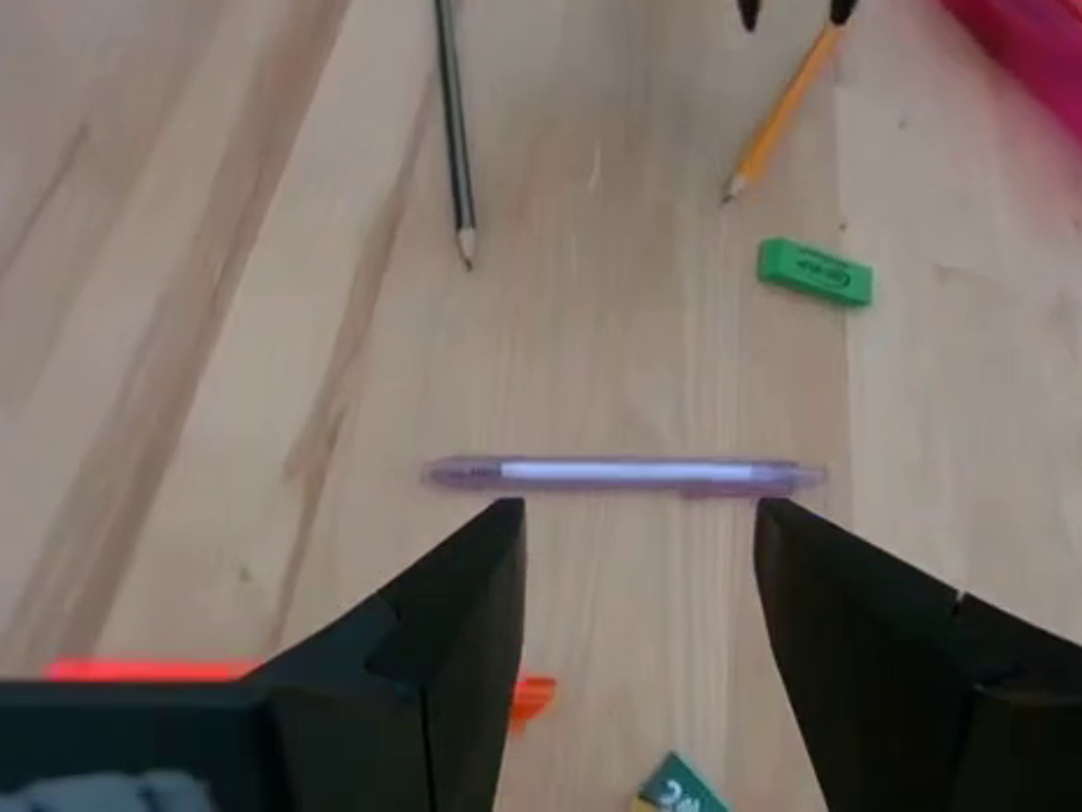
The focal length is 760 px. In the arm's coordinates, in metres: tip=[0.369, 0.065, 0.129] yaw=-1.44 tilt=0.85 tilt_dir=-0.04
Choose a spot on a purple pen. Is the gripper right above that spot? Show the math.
Purple pen: at (694, 475)
Spot straight below the gripper: (511, 657)
Error right in the picture: about 0.062 m
Error up in the picture: about 0.062 m
Picture right, in the arm's axes = (cos(yaw), sin(yaw)) = (cos(-1.44), sin(-1.44)) = (0.130, -0.991)
Picture up, in the arm's axes = (-sin(yaw), cos(yaw)) = (0.991, 0.130)
Move = error right * picture right + error up * picture up = 0.062 * (0.130, -0.991) + 0.062 * (0.991, 0.130) = (0.070, -0.053) m
Target = tip + move = (0.369, 0.065) + (0.070, -0.053) = (0.439, 0.012) m
Distance to move = sqrt(0.070^2 + (-0.053)^2) = 0.088 m
Lined up (within 0.02 m)? 0.088 >= 0.02, so no
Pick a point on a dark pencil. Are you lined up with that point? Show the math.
Dark pencil: at (452, 133)
Spot straight below the gripper: (511, 657)
Error right in the picture: about -0.033 m
Error up in the picture: about 0.202 m
Picture right, in the arm's axes = (cos(yaw), sin(yaw)) = (cos(-1.44), sin(-1.44)) = (0.130, -0.991)
Picture up, in the arm's axes = (-sin(yaw), cos(yaw)) = (0.991, 0.130)
Move = error right * picture right + error up * picture up = -0.033 * (0.130, -0.991) + 0.202 * (0.991, 0.130) = (0.196, 0.059) m
Target = tip + move = (0.369, 0.065) + (0.196, 0.059) = (0.565, 0.124) m
Distance to move = sqrt(0.196^2 + 0.059^2) = 0.205 m
Lined up (within 0.02 m)? 0.205 >= 0.02, so no
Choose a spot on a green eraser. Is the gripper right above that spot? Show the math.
Green eraser: at (803, 268)
Spot straight below the gripper: (511, 657)
Error right in the picture: about 0.116 m
Error up in the picture: about 0.157 m
Picture right, in the arm's axes = (cos(yaw), sin(yaw)) = (cos(-1.44), sin(-1.44)) = (0.130, -0.991)
Picture up, in the arm's axes = (-sin(yaw), cos(yaw)) = (0.991, 0.130)
Move = error right * picture right + error up * picture up = 0.116 * (0.130, -0.991) + 0.157 * (0.991, 0.130) = (0.171, -0.095) m
Target = tip + move = (0.369, 0.065) + (0.171, -0.095) = (0.540, -0.030) m
Distance to move = sqrt(0.171^2 + (-0.095)^2) = 0.196 m
Lined up (within 0.02 m)? 0.196 >= 0.02, so no
